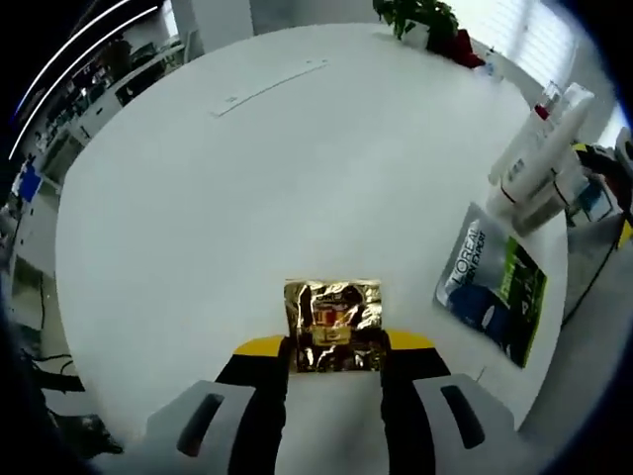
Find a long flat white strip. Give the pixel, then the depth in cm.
(269, 87), 27.9 cm
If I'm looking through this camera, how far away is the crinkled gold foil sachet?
Maybe 11.9 cm.
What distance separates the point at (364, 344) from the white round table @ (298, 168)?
I'd say 16.3 cm.
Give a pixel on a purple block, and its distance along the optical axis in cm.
I don't see any purple block in this image.
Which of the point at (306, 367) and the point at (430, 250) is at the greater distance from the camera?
The farther one is the point at (430, 250).
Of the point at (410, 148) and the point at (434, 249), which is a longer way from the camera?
The farther one is the point at (410, 148).
